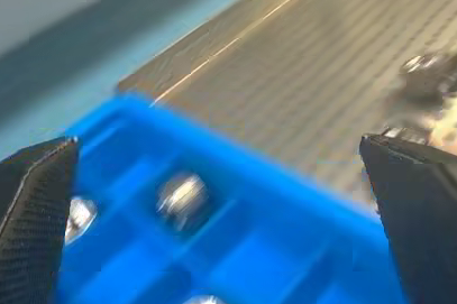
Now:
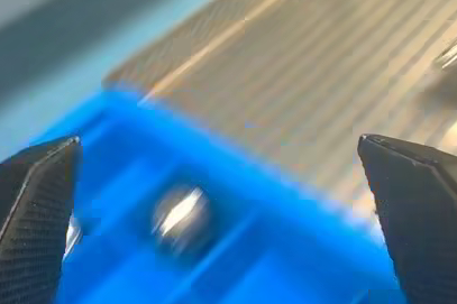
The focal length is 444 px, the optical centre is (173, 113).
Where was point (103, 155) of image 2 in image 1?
[115, 149]
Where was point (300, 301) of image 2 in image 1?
[283, 260]
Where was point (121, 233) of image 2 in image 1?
[132, 211]
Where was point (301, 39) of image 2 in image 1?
[288, 53]
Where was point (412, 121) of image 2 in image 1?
[382, 118]
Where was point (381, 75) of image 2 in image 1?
[357, 81]
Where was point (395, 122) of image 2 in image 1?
[368, 120]
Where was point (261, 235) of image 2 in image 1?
[249, 204]
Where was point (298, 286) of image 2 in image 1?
[281, 248]
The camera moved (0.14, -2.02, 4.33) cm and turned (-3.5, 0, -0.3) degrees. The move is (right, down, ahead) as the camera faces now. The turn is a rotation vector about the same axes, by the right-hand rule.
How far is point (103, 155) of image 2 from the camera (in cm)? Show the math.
Same point in image 1: (115, 149)
Lens distortion: small
Corrected for the turn = (115, 149) rotated by (3.5, 0, 0.3) degrees = (115, 121)
Parallax in y = 121 - 155 = -34 px
Pixels from centre = 121 - 113 = 8 px
Depth = (focal length × move down - pixels from centre × move ahead) / parallax = (444 × (-2.02) - 8 × 4.33) / (-34) = (-896.88 - 34.64) / (-34) = -931.52 / (-34) = 27.4 cm
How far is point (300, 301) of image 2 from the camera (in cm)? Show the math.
Same point in image 1: (283, 260)
Lens distortion: small
Corrected for the turn = (283, 260) rotated by (3.5, 0, 0.3) degrees = (280, 231)
Parallax in y = 231 - 301 = -70 px
Pixels from centre = 231 - 113 = 118 px
Depth = (focal length × move down - pixels from centre × move ahead) / parallax = (444 × (-2.02) - 118 × 4.33) / (-70) = (-896.88 - 510.94) / (-70) = -1407.82 / (-70) = 20.1 cm
